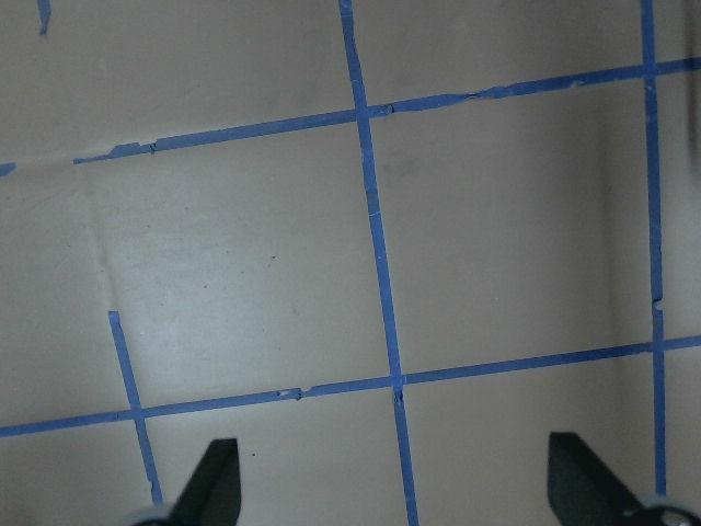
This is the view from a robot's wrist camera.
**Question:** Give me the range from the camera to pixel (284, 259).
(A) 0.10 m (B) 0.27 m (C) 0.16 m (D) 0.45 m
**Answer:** D

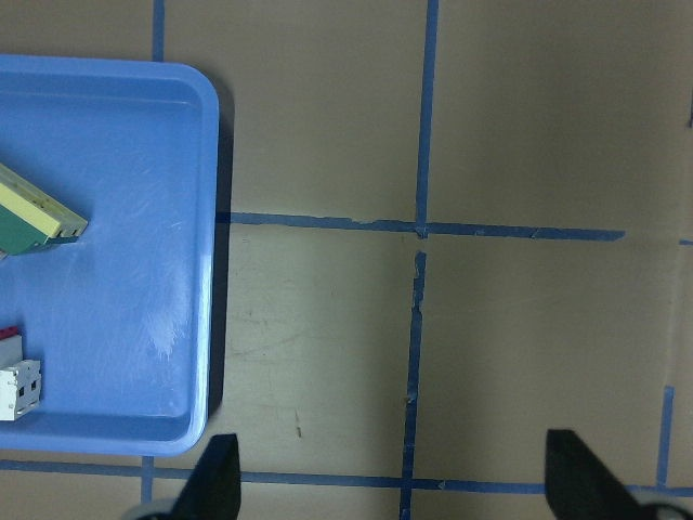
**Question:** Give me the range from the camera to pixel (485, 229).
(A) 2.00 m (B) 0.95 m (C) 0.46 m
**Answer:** C

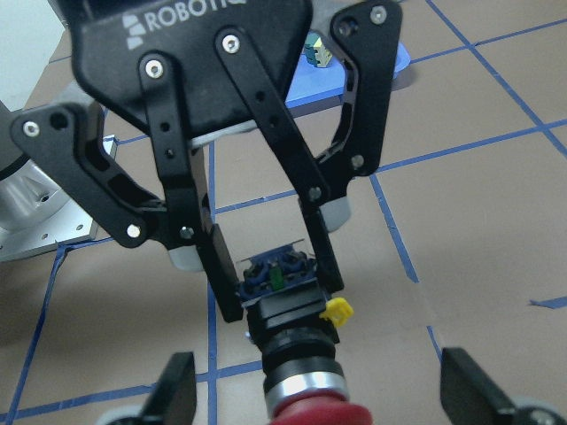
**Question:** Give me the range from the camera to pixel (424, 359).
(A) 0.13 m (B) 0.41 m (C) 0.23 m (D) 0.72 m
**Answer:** B

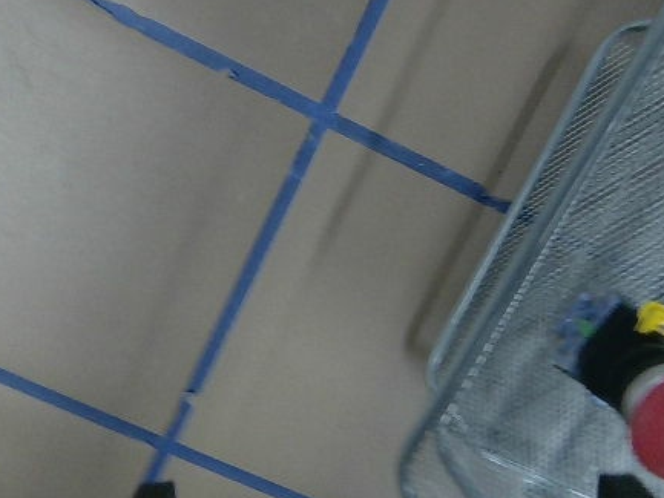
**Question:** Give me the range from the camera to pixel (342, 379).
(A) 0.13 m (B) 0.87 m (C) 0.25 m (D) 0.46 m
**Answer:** D

